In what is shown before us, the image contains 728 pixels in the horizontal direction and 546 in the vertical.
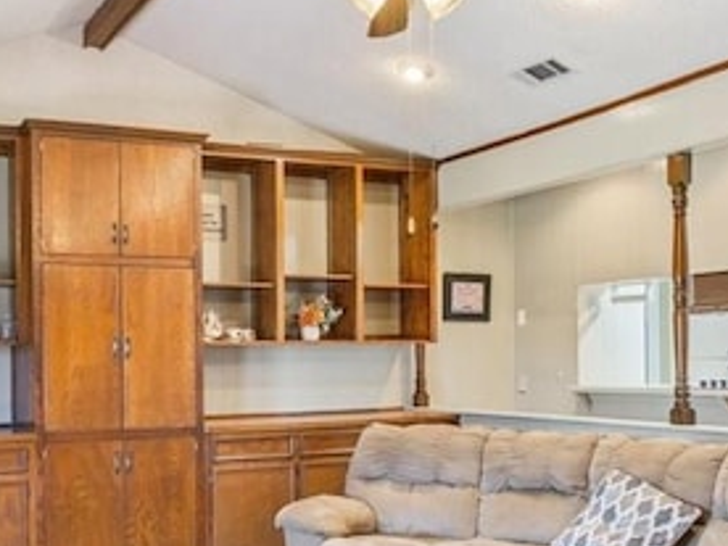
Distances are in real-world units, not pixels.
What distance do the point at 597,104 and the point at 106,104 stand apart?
2.80m

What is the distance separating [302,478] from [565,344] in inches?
118

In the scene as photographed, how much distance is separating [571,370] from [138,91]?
13.4 feet

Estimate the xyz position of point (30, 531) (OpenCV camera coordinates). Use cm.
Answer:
(-174, 135, 461)

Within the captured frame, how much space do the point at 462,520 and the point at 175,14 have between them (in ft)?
10.1

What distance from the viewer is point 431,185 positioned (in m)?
6.59

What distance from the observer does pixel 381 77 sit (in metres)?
5.54

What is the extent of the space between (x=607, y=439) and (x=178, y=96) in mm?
3251

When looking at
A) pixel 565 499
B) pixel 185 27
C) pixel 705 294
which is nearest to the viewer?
pixel 565 499

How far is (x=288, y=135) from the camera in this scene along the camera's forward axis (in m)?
6.27

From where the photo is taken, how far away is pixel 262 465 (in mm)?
5393

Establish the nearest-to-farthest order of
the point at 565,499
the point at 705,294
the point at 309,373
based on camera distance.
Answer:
1. the point at 565,499
2. the point at 309,373
3. the point at 705,294

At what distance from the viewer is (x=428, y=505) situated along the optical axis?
186 inches

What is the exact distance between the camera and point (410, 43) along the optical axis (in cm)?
511

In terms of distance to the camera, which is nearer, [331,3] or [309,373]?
[331,3]

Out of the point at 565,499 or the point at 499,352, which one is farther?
the point at 499,352

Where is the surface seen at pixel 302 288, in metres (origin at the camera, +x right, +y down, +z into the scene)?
(-0.43, 0.11, 6.31)

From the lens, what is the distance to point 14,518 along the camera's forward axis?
15.0ft

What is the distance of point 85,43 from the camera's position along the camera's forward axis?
5.49 m

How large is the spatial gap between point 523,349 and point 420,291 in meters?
1.63

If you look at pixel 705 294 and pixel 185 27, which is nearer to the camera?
pixel 185 27

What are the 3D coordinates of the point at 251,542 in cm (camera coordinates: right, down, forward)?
(-64, 155, 529)

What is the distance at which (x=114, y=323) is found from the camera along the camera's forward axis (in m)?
4.97
